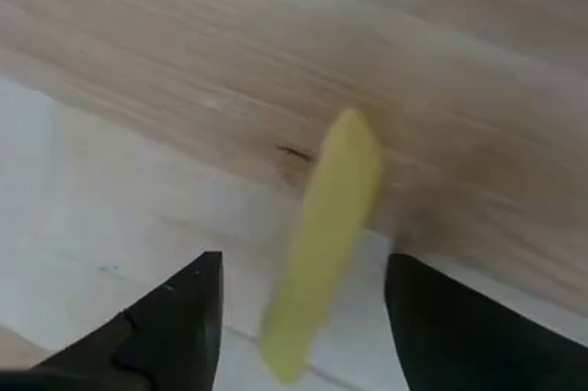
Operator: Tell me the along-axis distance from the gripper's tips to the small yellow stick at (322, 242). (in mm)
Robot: Approximately 5 mm
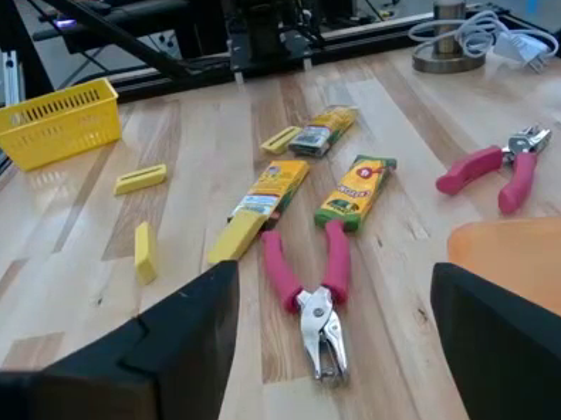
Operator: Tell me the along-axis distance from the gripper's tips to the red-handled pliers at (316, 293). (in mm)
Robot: Approximately 161 mm
